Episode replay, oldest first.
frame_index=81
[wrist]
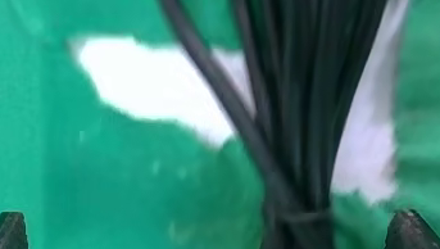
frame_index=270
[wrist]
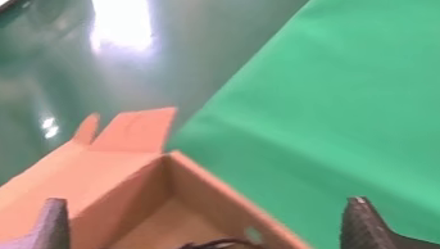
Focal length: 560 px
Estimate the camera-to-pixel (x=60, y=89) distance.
187.1 cm, roughly.
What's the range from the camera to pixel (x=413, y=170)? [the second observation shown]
Around 46.3 cm.
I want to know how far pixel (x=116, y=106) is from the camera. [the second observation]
About 178.8 cm.
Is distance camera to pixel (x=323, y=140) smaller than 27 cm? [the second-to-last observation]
Yes
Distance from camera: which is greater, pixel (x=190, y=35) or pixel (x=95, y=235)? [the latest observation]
It would be pixel (x=190, y=35).
